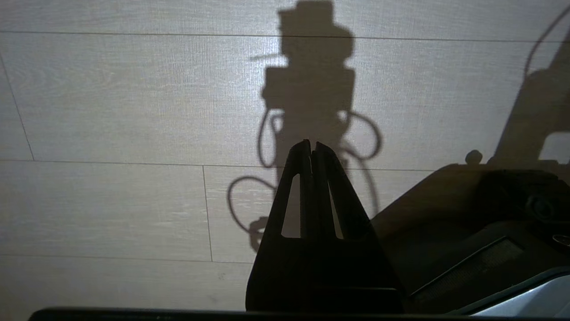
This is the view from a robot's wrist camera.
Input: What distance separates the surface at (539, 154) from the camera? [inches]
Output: 17.2 inches.
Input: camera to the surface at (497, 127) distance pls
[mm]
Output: 424 millimeters.
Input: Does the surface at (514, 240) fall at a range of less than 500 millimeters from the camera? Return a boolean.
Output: True
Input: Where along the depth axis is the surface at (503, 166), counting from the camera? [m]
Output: 0.445 meters.
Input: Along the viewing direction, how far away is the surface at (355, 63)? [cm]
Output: 39.9 centimeters.
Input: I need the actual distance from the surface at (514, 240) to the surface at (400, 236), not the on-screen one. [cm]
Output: 21.4 centimeters.
